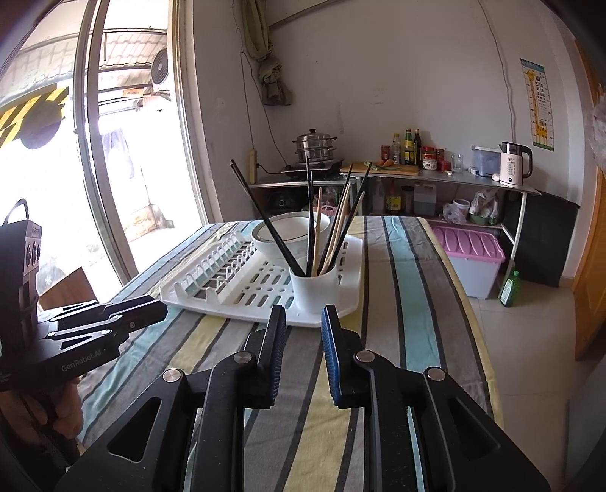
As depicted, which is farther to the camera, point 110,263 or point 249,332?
point 110,263

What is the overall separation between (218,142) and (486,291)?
1875mm

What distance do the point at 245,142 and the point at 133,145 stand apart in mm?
1911

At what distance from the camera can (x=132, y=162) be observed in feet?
6.898

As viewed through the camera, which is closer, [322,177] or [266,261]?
[266,261]

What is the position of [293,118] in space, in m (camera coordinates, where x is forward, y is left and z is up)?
(1.617, 0.059, 1.066)

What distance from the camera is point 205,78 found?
1008 mm

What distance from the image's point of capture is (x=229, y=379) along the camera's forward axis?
64mm

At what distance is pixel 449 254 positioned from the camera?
43.69 inches

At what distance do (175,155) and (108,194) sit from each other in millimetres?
599

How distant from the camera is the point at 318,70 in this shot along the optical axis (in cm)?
134.5

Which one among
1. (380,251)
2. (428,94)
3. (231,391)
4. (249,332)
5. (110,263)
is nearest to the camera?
(231,391)

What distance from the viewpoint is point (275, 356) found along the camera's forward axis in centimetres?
8.4

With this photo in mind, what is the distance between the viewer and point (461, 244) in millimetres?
1153

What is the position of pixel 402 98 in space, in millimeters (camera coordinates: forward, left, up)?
(1222, -687, 1057)

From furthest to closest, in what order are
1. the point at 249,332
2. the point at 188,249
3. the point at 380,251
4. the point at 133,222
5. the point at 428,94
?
the point at 133,222, the point at 428,94, the point at 188,249, the point at 380,251, the point at 249,332

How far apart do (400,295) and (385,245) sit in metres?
0.174

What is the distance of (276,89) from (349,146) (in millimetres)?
727

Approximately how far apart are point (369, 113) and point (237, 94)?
3.022 feet

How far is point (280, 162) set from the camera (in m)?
1.786

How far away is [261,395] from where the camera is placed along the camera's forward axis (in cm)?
6.4

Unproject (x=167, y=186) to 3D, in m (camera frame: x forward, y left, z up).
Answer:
(2.715, 1.823, 0.924)

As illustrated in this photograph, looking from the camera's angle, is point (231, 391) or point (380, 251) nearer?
point (231, 391)
